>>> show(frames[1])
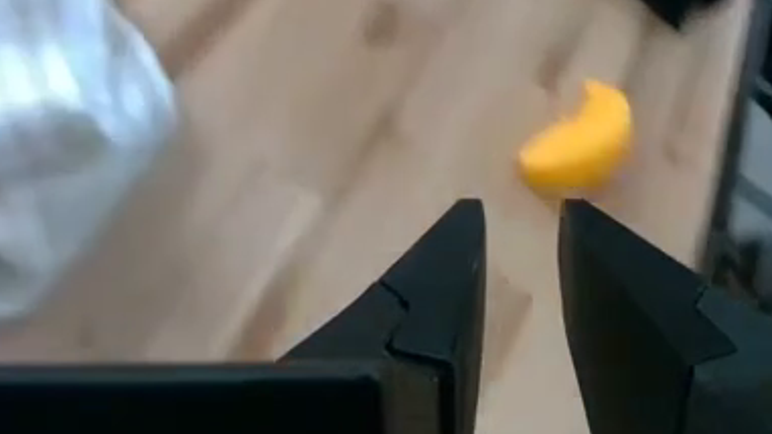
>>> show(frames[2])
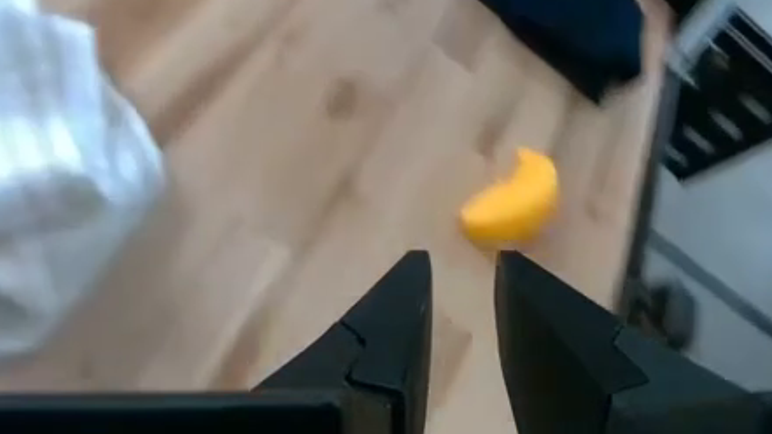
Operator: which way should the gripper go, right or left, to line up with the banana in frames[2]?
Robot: right
